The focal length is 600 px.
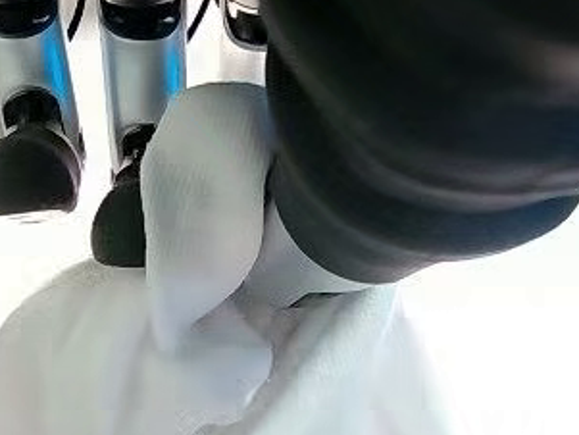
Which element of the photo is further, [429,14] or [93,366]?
[93,366]

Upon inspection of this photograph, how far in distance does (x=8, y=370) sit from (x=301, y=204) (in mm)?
59

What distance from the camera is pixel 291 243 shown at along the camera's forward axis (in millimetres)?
80

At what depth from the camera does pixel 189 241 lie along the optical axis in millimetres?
74

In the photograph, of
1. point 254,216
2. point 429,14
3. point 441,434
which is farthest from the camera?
point 441,434

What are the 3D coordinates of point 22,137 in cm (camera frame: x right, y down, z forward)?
(-5.3, -1.6, 11.5)

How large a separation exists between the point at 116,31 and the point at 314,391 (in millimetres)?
75

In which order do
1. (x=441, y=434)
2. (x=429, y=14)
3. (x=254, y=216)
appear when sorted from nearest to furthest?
(x=429, y=14) < (x=254, y=216) < (x=441, y=434)

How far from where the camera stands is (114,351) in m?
0.08

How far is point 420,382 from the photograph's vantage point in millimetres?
110

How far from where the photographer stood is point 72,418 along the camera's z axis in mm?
88

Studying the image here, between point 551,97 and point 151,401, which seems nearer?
point 551,97

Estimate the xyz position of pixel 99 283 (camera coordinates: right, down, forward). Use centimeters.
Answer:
(-2.9, 1.0, 8.8)

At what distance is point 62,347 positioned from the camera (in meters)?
0.09

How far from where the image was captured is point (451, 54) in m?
0.05

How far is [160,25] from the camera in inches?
4.35

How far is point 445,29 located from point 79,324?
0.06 meters

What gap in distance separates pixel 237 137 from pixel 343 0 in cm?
2.7

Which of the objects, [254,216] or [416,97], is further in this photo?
[254,216]

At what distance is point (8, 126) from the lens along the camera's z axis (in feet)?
0.42

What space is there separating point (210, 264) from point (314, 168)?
0.02 meters

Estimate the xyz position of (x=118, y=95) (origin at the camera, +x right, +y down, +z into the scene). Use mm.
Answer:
(-35, -25, 122)
